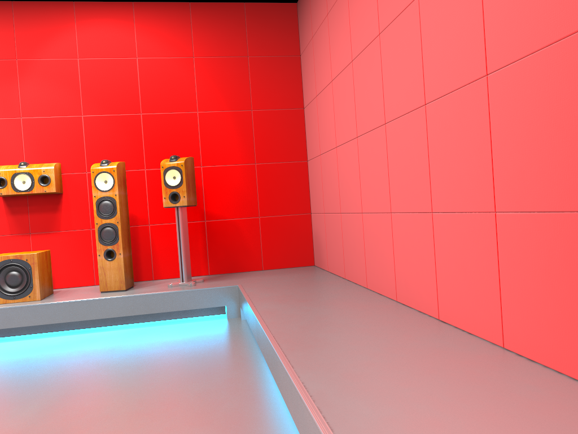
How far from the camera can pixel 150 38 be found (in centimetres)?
450

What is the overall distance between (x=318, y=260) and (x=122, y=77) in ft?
7.91

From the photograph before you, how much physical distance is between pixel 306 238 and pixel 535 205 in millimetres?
3233

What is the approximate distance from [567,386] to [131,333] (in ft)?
9.51

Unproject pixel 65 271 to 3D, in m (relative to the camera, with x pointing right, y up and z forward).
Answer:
(-1.95, -0.48, 4.38)

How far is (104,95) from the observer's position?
174 inches

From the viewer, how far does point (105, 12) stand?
443 centimetres

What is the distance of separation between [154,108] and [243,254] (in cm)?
155

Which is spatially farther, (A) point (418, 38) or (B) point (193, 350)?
(B) point (193, 350)

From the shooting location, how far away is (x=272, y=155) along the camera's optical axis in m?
4.71

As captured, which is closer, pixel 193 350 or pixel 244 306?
pixel 193 350

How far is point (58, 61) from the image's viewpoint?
4.36 meters

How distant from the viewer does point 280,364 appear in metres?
1.91

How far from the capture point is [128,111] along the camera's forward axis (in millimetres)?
4471

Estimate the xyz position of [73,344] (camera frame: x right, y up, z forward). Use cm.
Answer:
(-145, -86, 336)

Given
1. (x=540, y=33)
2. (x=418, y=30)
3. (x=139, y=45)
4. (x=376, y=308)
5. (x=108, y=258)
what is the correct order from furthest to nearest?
1. (x=139, y=45)
2. (x=108, y=258)
3. (x=376, y=308)
4. (x=418, y=30)
5. (x=540, y=33)

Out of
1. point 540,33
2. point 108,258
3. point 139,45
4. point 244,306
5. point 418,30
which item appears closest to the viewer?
point 540,33

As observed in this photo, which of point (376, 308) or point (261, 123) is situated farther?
point (261, 123)

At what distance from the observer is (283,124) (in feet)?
15.5

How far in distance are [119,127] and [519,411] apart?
401 cm

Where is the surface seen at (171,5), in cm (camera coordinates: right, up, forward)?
(-107, 191, 453)

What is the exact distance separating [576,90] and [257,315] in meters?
1.84

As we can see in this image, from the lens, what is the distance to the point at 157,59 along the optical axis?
14.8 feet
